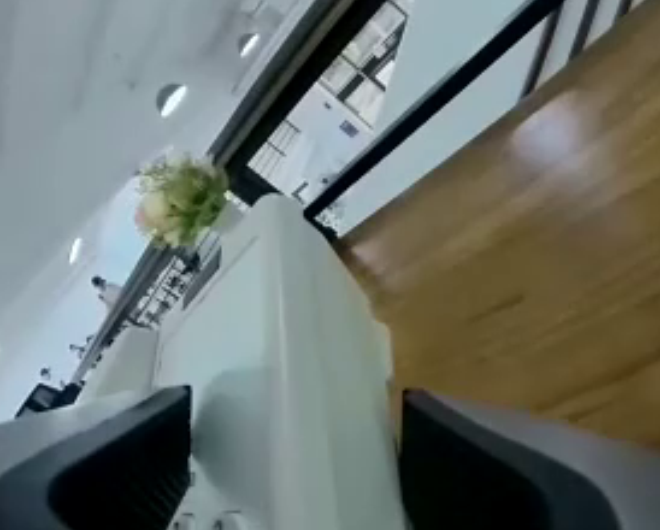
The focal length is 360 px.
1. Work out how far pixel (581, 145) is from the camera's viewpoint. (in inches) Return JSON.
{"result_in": 14.1}
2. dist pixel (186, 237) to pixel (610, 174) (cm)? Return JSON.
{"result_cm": 53.4}
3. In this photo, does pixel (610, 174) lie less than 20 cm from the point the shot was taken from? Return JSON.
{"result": false}
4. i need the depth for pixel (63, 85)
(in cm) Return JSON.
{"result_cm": 393.3}
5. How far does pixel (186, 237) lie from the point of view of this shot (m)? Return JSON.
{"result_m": 0.515}
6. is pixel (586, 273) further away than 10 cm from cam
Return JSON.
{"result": true}
